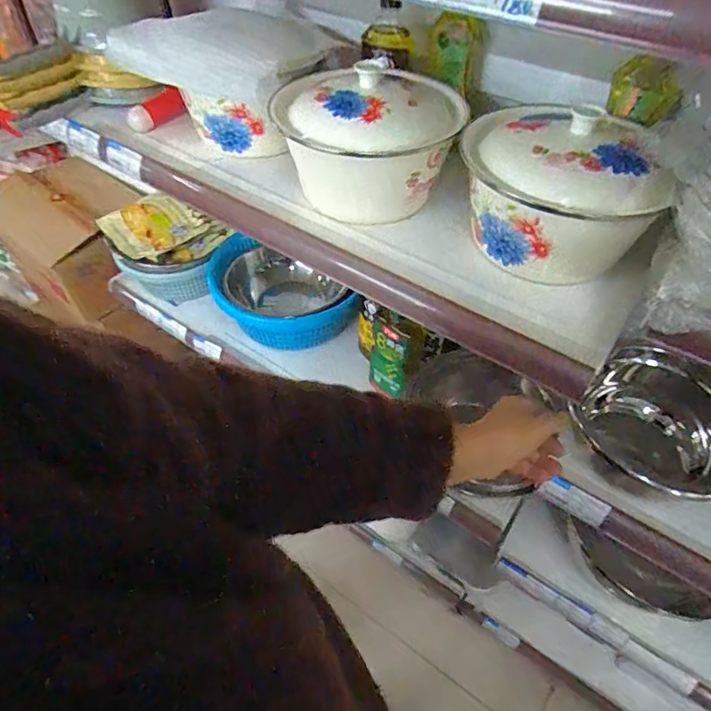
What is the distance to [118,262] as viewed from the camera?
1.025 meters

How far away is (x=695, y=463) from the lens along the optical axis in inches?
22.85

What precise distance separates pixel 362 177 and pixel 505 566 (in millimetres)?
676

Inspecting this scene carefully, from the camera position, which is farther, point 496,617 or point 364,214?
point 496,617

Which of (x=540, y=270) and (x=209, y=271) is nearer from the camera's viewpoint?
(x=540, y=270)

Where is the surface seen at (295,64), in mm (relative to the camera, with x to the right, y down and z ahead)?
(-77, -371, 633)

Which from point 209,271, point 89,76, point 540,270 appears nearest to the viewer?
point 540,270

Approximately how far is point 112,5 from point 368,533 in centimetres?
117.0

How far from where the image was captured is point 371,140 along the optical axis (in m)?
0.529

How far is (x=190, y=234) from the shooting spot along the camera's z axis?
1.001 m

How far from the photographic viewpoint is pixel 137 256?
38.03 inches

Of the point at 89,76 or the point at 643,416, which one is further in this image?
the point at 89,76

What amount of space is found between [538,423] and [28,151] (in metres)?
1.512

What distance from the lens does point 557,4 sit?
0.300m

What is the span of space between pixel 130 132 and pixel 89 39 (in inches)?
4.96

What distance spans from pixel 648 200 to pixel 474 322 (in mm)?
193

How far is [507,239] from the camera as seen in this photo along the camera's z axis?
20.38 inches

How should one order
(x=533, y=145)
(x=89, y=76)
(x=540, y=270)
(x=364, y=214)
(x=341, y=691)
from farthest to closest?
(x=89, y=76)
(x=364, y=214)
(x=540, y=270)
(x=533, y=145)
(x=341, y=691)

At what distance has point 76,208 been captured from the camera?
47.10 inches

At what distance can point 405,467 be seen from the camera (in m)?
0.407

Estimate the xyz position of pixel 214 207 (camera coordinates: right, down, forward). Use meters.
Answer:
(-0.188, -0.197, 0.662)

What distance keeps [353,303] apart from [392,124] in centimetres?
40.2

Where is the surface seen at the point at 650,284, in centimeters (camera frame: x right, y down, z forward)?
(25.5, -6.1, 42.9)
